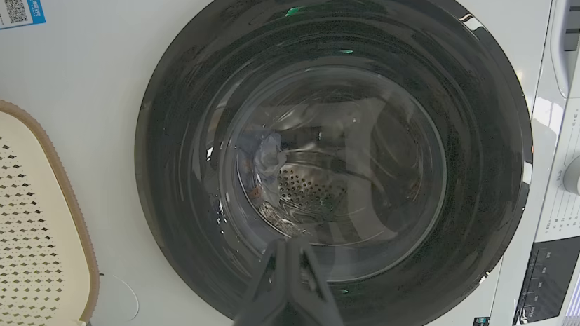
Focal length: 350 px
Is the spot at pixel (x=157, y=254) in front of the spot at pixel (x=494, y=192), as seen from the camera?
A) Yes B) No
B) No
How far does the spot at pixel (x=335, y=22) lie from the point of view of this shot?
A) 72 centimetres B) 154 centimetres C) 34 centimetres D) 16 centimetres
C) 34 centimetres
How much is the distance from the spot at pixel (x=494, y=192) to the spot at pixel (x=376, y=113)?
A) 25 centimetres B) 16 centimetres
B) 16 centimetres
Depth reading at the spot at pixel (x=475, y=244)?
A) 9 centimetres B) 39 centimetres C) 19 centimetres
B) 39 centimetres
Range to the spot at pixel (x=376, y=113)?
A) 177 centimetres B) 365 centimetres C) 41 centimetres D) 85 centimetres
C) 41 centimetres
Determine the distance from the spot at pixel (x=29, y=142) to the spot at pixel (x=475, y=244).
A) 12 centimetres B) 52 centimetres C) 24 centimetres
B) 52 centimetres
